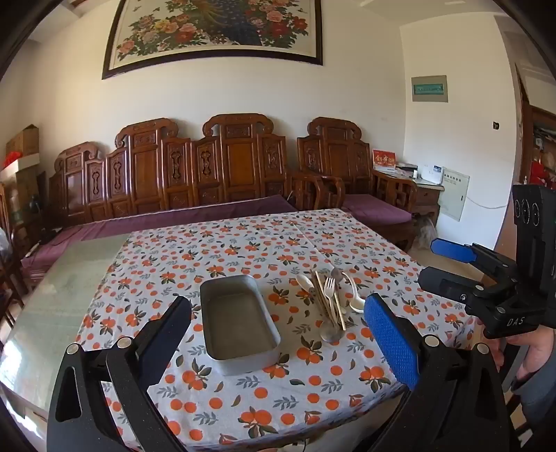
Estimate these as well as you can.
Q: depth of the grey metal tray @ (239, 351)
(Unit: feet)
A: 1.1
Q: Give me the depth of the matching armchair @ (347, 167). (Unit: feet)
A: 5.6
Q: What's farther from the viewpoint: the spot at (423, 82) or the orange-print cloth @ (278, 243)?
A: spot at (423, 82)
Q: Which of these is closer to the viewer: the spot at (184, 76) or the spot at (336, 85)?
A: spot at (184, 76)
Q: the spot at (257, 77) vs the spot at (437, 159), which is further away
A: spot at (437, 159)
Q: The spot at (256, 112) vs the spot at (163, 328): how much deeper into the scene is the first, in feet?
A: 4.5
